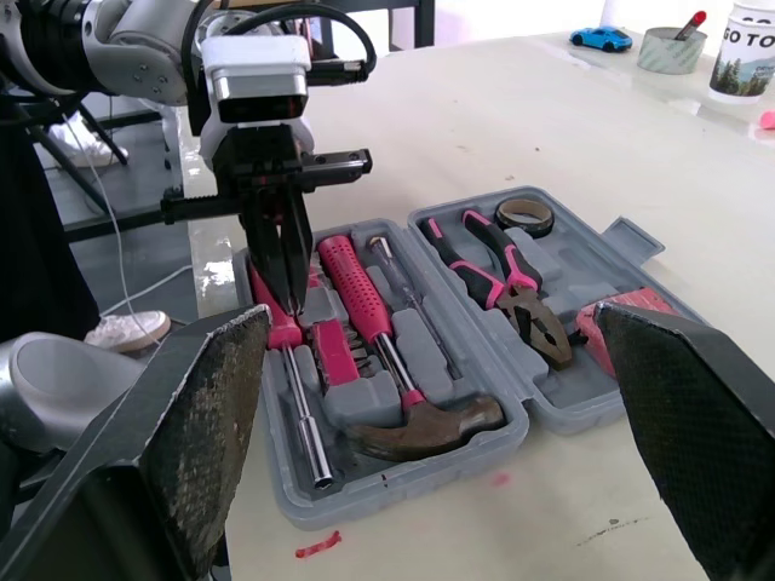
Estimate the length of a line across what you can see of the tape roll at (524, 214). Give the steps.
Physical span ≈ 4.2 cm
Edges: (498, 205), (552, 224)
Apparent span = sqrt((552 - 498)^2 + (224 - 205)^2) = 57 px
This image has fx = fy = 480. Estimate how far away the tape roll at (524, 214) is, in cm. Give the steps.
Depth = focal length * physical span / apparent span = 480 * 4.2 / 57 = 35.4 cm
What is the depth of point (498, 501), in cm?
21.4
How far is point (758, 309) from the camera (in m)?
0.30
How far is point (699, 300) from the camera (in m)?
0.31
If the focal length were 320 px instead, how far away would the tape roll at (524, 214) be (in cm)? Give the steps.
Depth = focal length * physical span / apparent span = 320 * 4.2 / 57 = 23.6 cm
